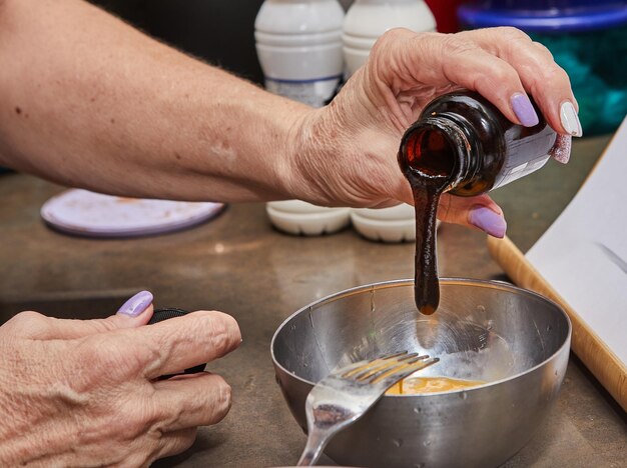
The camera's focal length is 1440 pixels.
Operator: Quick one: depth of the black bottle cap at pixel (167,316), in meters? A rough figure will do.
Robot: 0.77m.
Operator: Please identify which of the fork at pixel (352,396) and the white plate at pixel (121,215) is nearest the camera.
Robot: The fork.
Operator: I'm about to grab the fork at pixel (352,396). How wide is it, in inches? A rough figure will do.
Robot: 1in.
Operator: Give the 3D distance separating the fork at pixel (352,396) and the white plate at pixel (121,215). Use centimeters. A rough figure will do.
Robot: 51cm.
